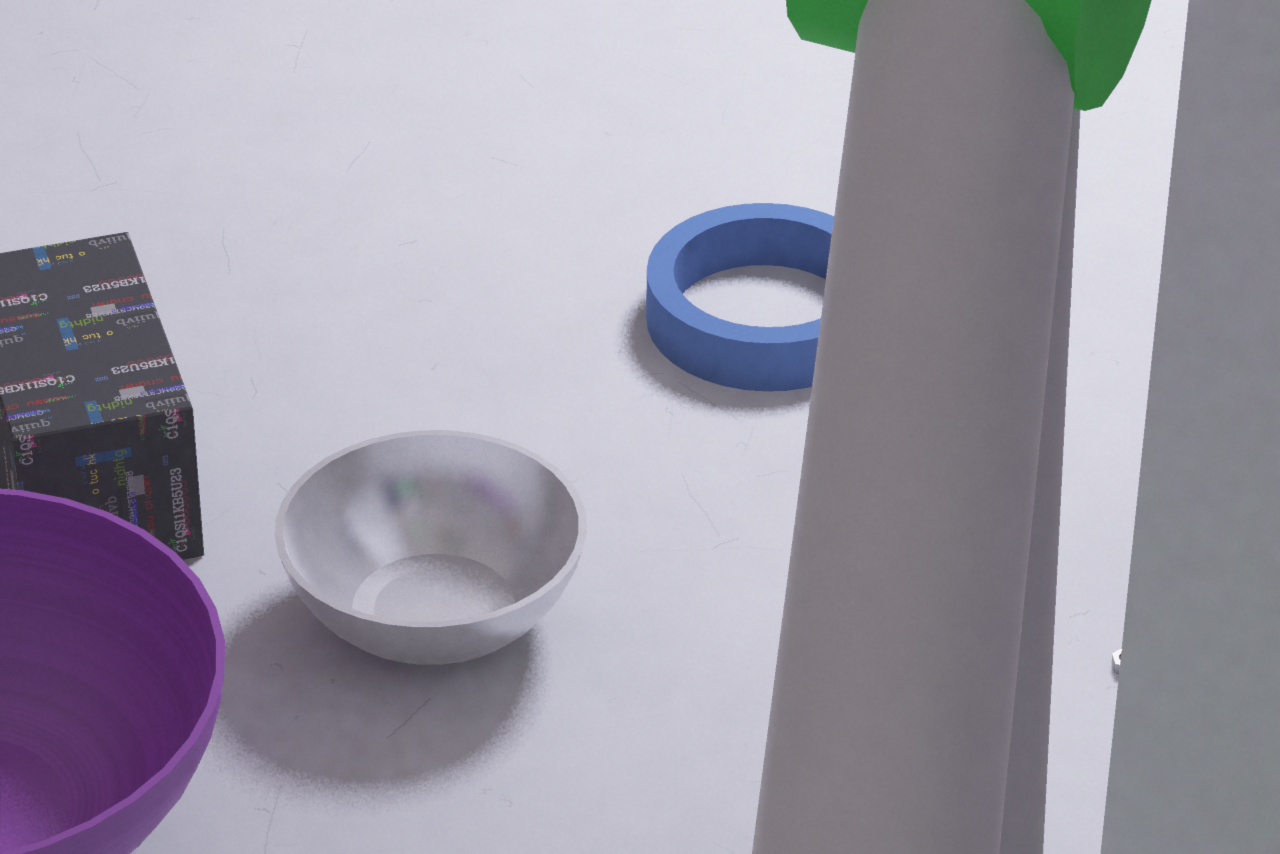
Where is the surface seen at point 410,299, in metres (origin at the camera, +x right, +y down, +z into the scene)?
(-0.094, -0.052, 1.681)

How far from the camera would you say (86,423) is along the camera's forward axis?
149.6 cm

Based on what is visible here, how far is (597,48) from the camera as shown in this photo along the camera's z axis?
1833 mm

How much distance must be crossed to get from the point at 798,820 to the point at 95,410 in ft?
2.533

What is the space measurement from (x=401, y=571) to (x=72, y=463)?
13.0cm

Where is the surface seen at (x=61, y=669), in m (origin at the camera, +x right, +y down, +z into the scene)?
(-0.208, 0.087, 1.470)

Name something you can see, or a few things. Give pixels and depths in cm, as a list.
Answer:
- box (95, 390): 151.2 cm

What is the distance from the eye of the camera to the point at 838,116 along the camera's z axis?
179.0cm

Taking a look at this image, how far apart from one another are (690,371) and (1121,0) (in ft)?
2.529

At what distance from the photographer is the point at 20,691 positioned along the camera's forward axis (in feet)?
4.826

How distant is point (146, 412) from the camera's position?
1.502 meters

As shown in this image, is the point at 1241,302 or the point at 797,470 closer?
the point at 1241,302

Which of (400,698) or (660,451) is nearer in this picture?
(400,698)

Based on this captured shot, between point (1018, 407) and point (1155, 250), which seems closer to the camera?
point (1018, 407)

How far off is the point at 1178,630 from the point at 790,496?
366 mm

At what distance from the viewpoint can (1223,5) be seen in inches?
43.44

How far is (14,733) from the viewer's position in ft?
4.796

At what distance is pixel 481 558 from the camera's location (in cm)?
154.0
